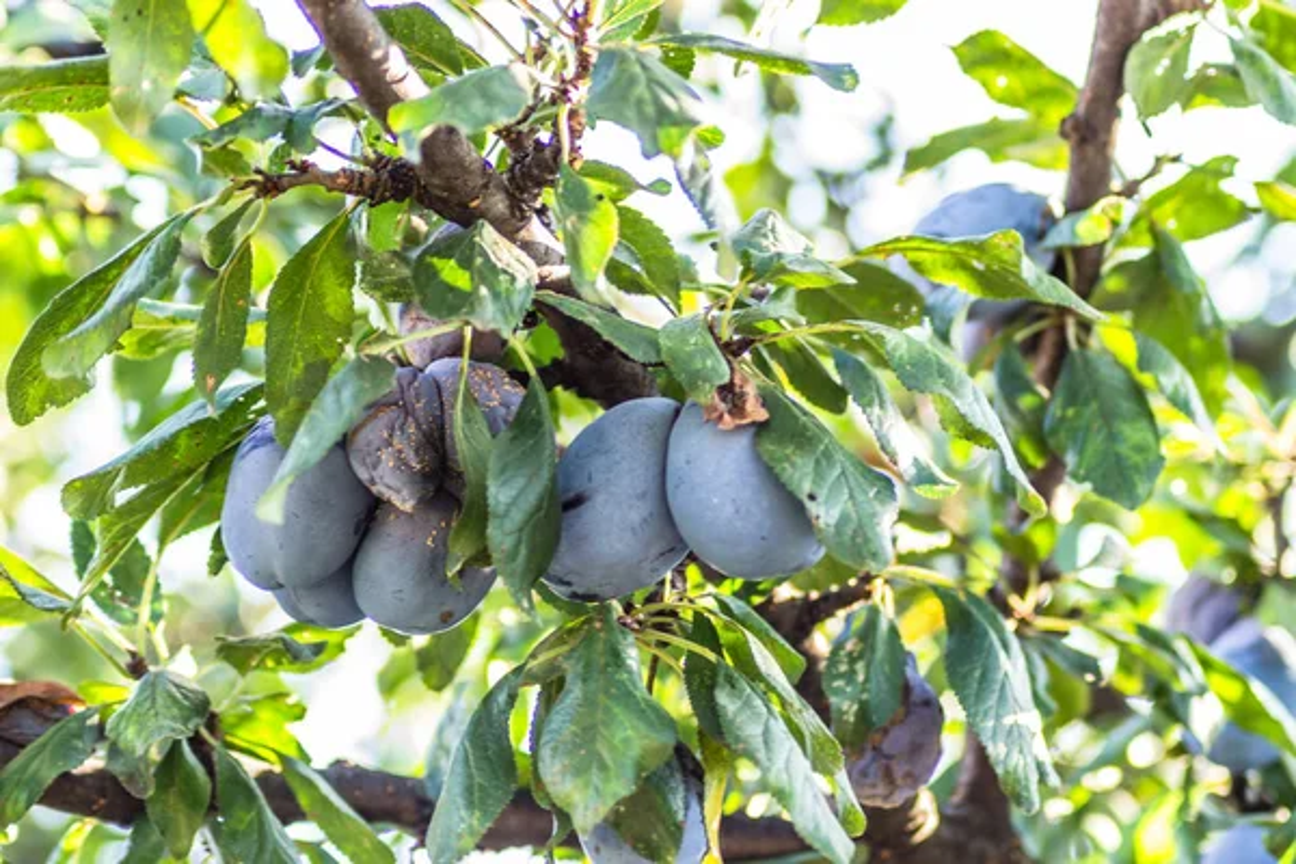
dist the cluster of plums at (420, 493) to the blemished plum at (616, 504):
4.5 centimeters.
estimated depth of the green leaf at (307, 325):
59.5 centimeters.
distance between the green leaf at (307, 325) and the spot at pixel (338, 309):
0.8 centimeters.
